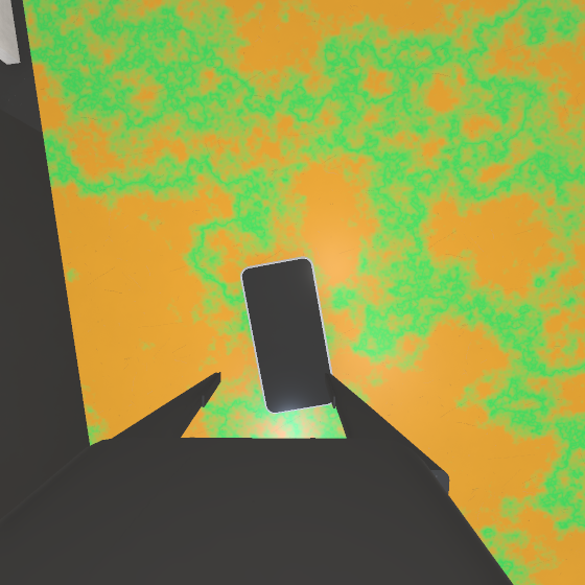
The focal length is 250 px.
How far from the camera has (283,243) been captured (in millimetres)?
239

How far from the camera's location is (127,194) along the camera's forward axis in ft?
0.787

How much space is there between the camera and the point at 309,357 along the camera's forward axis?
23.6 centimetres

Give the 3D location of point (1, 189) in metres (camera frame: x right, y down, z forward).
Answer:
(-0.535, -0.189, 0.454)

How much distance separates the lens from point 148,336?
0.810 ft

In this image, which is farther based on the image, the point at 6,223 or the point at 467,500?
the point at 6,223

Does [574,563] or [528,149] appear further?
[574,563]

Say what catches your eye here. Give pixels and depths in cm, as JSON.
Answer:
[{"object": "phone", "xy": [287, 333], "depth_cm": 23.6}]

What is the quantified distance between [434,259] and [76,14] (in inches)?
16.13

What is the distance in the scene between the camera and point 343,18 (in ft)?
0.746

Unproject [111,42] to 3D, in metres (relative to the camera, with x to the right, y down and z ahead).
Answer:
(-0.171, -0.236, 0.233)

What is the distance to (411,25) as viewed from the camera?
0.227m

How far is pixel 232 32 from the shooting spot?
230 millimetres

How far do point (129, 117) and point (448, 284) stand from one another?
34.6cm

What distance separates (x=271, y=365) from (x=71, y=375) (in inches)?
22.82

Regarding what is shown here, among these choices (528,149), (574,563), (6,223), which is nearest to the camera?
(528,149)

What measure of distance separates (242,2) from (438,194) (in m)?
0.255

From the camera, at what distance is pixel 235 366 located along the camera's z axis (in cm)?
24.7
